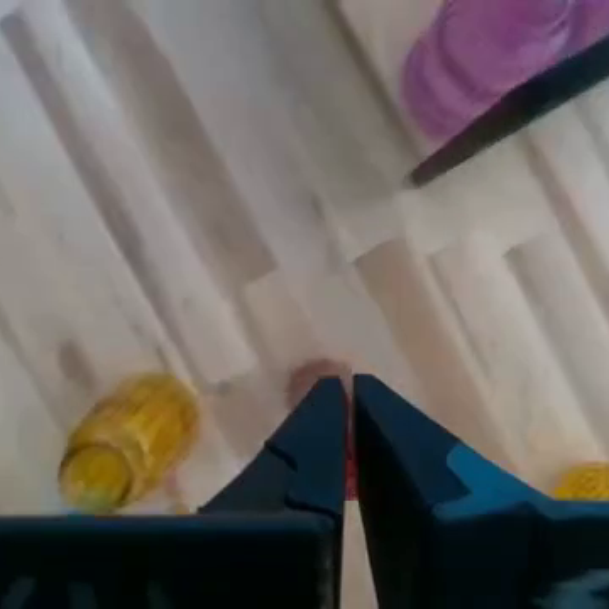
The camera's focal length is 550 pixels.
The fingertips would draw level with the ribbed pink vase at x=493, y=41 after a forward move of 15.0 cm.
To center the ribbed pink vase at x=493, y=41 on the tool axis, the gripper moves 6.9 cm right and 7.8 cm up.
